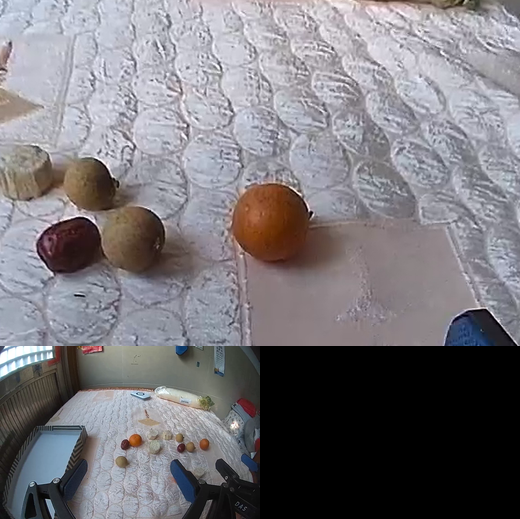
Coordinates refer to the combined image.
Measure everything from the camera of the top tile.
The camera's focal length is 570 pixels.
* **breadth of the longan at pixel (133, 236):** 2.6 cm
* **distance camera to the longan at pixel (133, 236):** 22.6 cm
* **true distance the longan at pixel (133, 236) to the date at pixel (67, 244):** 3.0 cm
